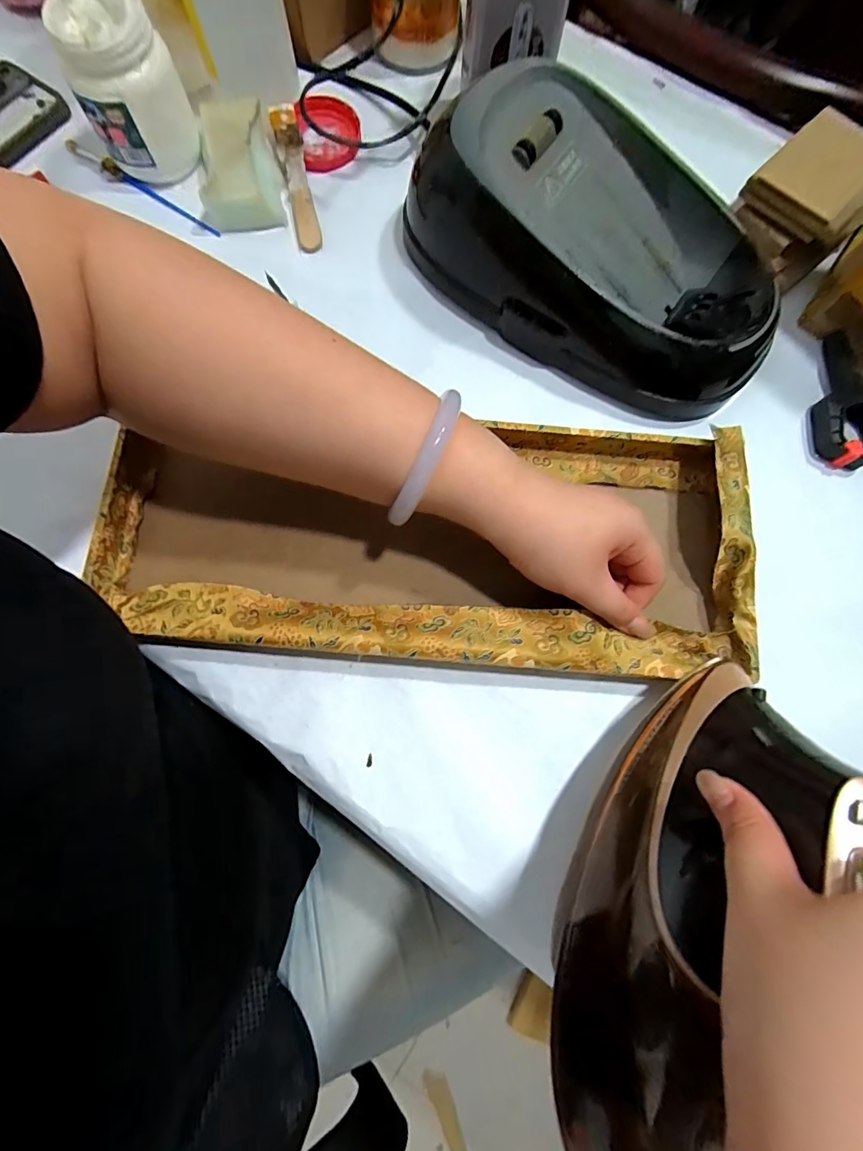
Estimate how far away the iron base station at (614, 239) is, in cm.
34.8
